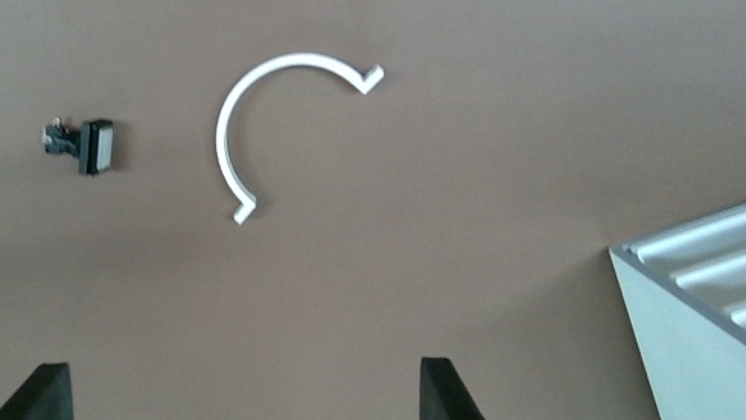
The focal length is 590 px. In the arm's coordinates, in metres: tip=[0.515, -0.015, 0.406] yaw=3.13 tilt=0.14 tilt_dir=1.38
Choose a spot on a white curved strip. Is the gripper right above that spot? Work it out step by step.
White curved strip: pixel (364, 82)
Where the gripper would land: (285, 118)
Error right in the picture ≈ 0.074 m
Error up in the picture ≈ 0.034 m
Picture right, in the arm's axes = (cos(yaw), sin(yaw)) = (cos(3.13), sin(3.13)) = (-1.000, 0.012)
Picture up, in the arm's axes = (-sin(yaw), cos(yaw)) = (-0.012, -1.000)
Move = error right * picture right + error up * picture up = 0.074 * (-1.000, 0.012) + 0.034 * (-0.012, -1.000) = (-0.074, -0.033) m
New position = tip + move = (0.515, -0.015) + (-0.074, -0.033) = (0.441, -0.048) m
Distance to move = sqrt((-0.074)^2 + (-0.033)^2) = 0.081 m
Lined up (within 0.02 m)? 0.081 >= 0.02, so no
